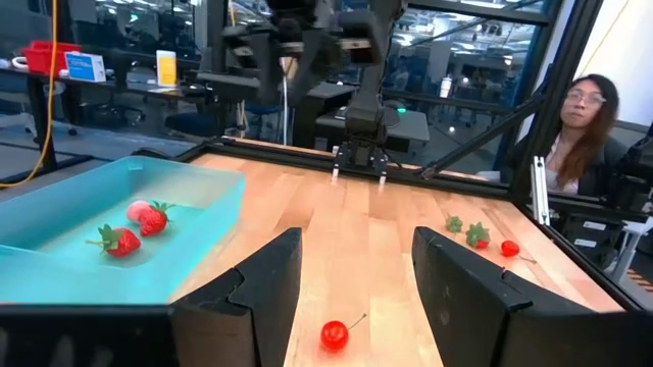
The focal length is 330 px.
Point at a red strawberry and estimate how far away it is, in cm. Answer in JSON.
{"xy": [120, 243], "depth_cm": 37.0}
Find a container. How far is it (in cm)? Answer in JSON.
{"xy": [57, 270], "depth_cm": 27.0}
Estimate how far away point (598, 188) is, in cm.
87.4
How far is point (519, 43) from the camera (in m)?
3.207
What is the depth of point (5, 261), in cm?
27.9
